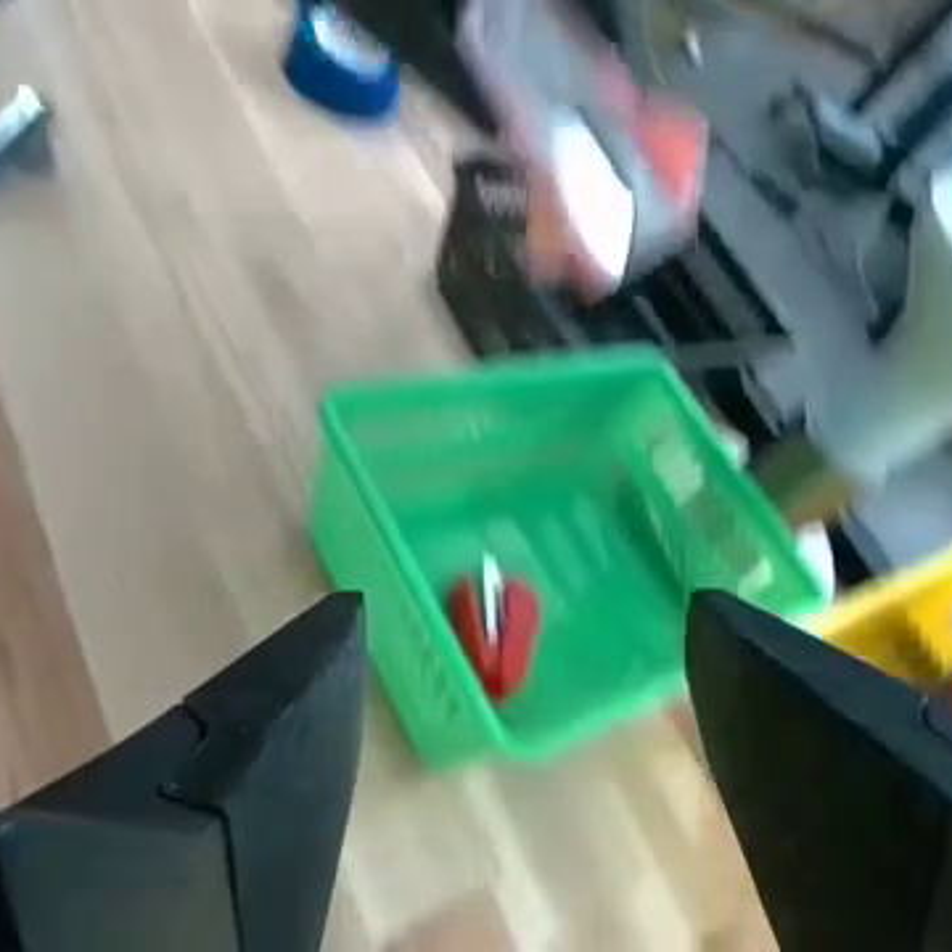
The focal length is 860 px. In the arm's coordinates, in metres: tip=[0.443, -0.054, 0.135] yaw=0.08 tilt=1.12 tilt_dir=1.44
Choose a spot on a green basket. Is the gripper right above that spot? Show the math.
Green basket: pixel (543, 464)
Going straight down, the gripper lands at: (267, 908)
Offset right in the picture ≈ 0.080 m
Offset up in the picture ≈ 0.166 m
Picture right, in the arm's axes = (cos(yaw), sin(yaw)) = (cos(0.08), sin(0.08)) = (0.997, 0.080)
Picture up, in the arm's axes = (-sin(yaw), cos(yaw)) = (-0.080, 0.997)
Move = offset right · picture right + offset up · picture up = 0.080 · (0.997, 0.080) + 0.166 · (-0.080, 0.997) = (0.066, 0.172) m
Target = tip + move = (0.443, -0.054) + (0.066, 0.172) = (0.509, 0.118) m
Length of the move = √(0.066² + 0.172²) = 0.184 m
Lined up (within 0.02 m)? 0.184 ≥ 0.02, so no
